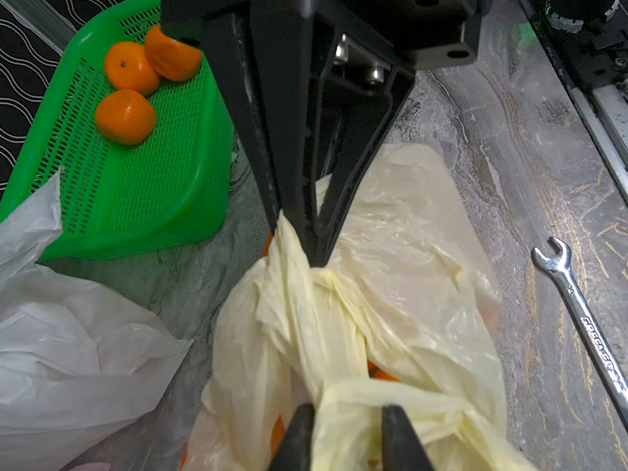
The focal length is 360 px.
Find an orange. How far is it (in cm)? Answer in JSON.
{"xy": [128, 71], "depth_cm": 53.5}
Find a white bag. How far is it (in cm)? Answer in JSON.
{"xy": [4, 368], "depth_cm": 24.9}
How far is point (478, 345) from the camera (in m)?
0.130
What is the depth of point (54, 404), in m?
0.264
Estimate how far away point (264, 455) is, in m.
0.106
